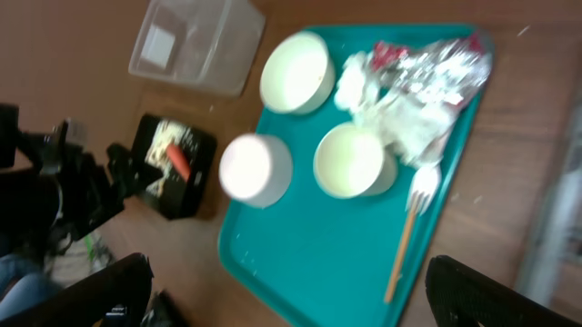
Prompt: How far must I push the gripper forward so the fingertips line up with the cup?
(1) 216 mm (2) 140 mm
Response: 1

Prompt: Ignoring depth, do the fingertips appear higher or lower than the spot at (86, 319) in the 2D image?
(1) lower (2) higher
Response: 2

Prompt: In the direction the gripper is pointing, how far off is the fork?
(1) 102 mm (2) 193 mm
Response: 2

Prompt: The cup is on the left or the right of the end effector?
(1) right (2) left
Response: 1

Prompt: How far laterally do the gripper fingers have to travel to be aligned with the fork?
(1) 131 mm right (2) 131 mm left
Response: 1

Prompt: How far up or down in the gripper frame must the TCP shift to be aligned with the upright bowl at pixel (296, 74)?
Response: 5 mm up

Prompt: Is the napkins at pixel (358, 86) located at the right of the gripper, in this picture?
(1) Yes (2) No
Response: 1

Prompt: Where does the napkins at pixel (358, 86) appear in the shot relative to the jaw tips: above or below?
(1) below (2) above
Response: 2

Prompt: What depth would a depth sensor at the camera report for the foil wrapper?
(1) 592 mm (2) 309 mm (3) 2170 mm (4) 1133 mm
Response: 2

